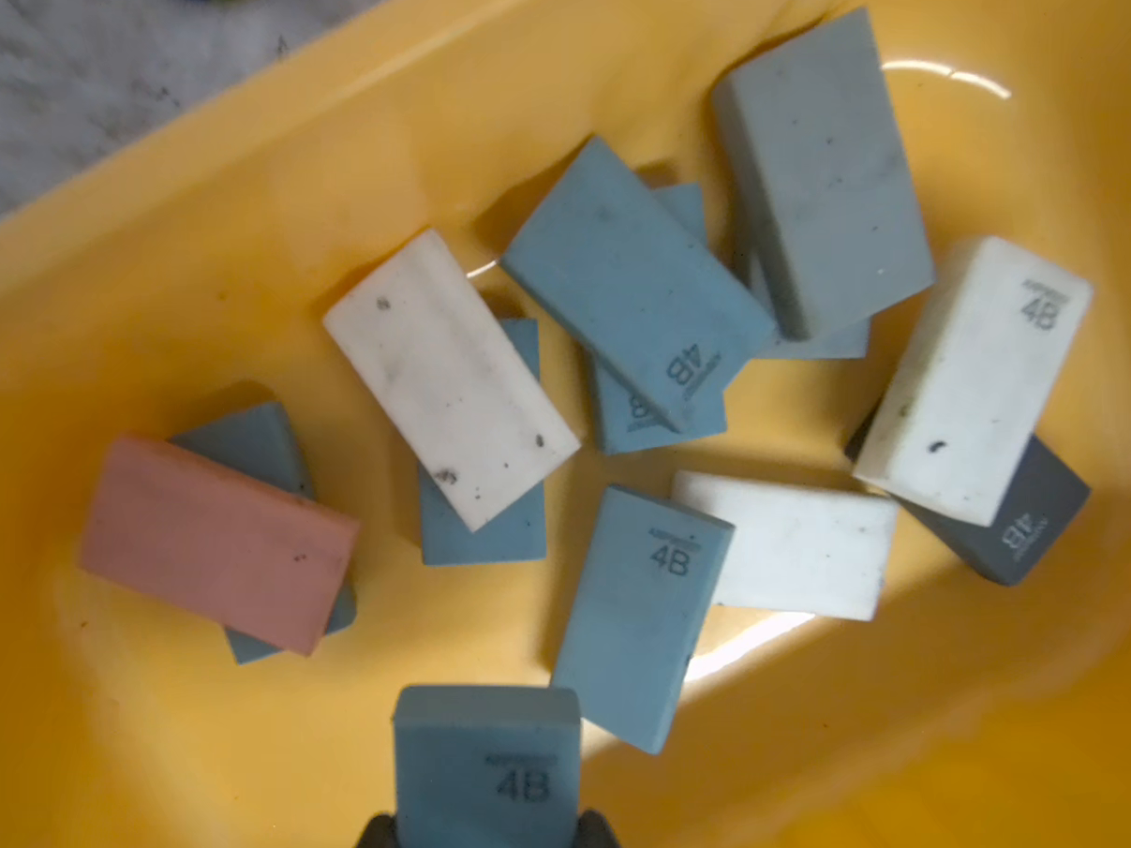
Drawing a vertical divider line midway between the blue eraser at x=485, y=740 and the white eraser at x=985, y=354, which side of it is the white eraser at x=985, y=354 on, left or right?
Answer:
right
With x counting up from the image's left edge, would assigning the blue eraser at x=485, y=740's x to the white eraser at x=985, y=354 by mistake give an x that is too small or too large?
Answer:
too small
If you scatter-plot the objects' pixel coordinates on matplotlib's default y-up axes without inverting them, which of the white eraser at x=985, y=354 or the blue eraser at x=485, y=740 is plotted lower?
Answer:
the white eraser
